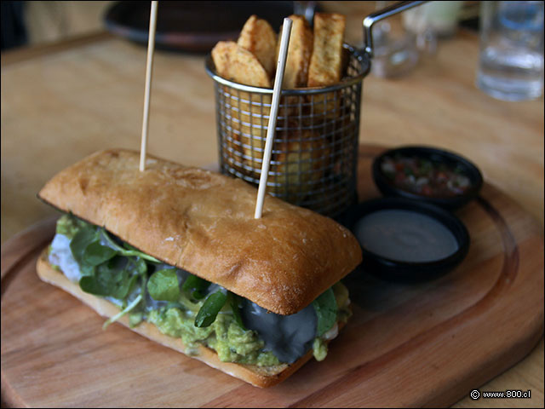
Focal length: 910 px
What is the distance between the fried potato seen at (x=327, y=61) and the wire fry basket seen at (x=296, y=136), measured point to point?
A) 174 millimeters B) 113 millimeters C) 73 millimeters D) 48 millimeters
D) 48 millimeters
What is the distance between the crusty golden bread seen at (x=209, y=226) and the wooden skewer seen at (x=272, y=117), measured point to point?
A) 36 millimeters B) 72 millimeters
B) 72 millimeters
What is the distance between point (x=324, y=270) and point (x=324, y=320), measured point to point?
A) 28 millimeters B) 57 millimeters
A) 28 millimeters
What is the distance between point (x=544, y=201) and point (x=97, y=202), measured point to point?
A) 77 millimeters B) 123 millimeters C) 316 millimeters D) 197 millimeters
C) 316 millimeters
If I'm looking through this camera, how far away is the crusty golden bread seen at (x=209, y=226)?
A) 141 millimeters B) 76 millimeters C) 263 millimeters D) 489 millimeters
D) 489 millimeters
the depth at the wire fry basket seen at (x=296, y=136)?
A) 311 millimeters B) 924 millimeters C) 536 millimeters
C) 536 millimeters
